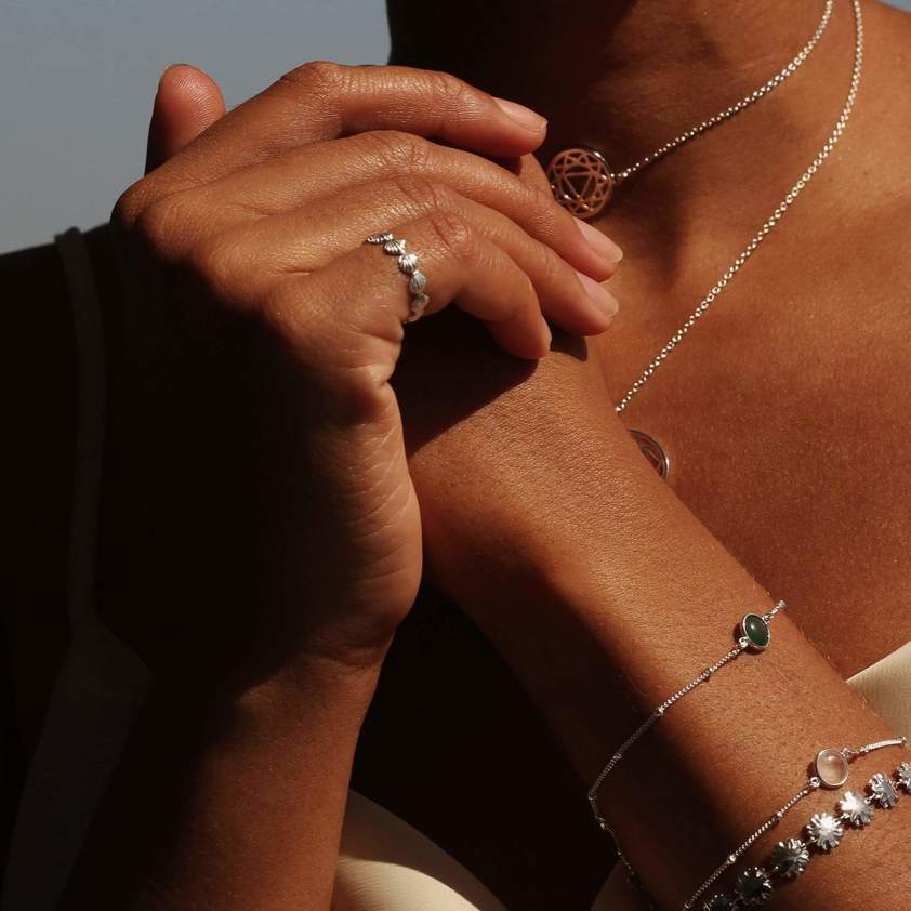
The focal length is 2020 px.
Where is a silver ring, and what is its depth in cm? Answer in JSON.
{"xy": [406, 271], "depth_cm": 38.3}
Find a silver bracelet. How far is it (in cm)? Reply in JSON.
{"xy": [746, 642], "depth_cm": 39.2}
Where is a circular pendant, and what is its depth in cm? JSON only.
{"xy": [580, 181], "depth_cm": 47.9}
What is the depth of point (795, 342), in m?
0.455
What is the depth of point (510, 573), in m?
0.409
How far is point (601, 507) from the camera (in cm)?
40.8
